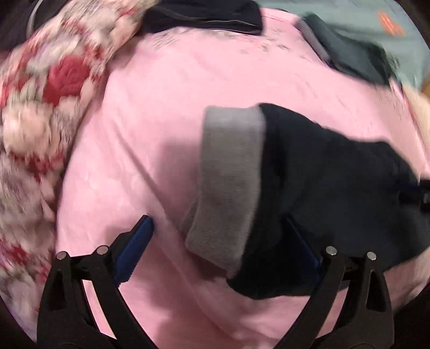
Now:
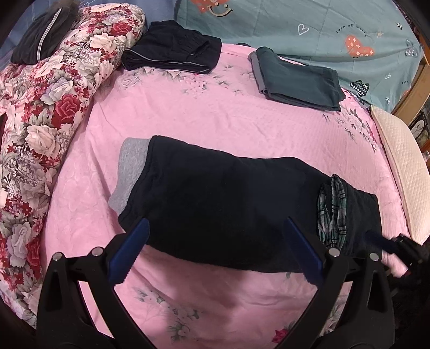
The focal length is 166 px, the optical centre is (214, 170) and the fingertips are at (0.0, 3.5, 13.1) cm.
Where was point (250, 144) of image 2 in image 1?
[340, 118]
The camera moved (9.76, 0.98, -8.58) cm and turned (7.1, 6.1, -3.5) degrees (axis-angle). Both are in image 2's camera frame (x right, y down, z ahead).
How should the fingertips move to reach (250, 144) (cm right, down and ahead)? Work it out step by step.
Match in image 1: (340, 118)
Lens distortion: too large to triangulate
Estimated depth ≈ 28.2 cm
Right of the camera ≈ 6.1 cm
Down from the camera ≈ -4.7 cm
From the fingertips = (right, down, depth) - fingertips = (6.1, -4.7, 28.2) - (0.0, 3.5, 13.1) = (6.1, -8.2, 15.1) cm
If I closed now, would that point be between the fingertips? no
